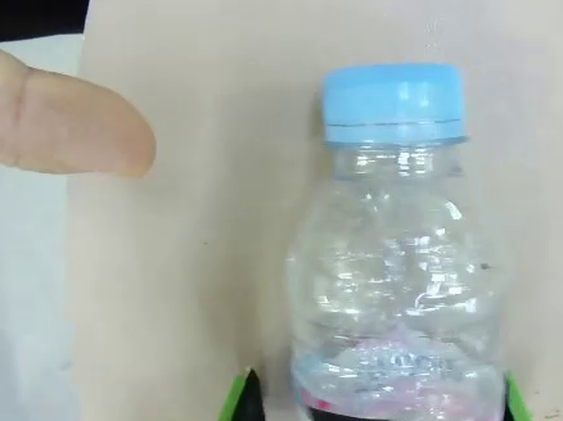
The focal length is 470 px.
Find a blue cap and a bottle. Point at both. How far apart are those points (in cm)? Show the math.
Blue cap: at (388, 103), depth ≈ 9.5 cm
Bottle: at (397, 276), depth ≈ 10.1 cm
Offset in the image plane ≈ 3.7 cm
Depth offset = 10.1 - 9.5 = 0.6 cm
Total distance = sqrt(offset in the image plane^2 + depth offset^2) = sqrt(3.7^2 + 0.6^2) = 3.7 cm
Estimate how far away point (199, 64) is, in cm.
11.6
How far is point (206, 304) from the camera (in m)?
0.141
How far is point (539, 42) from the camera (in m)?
0.116
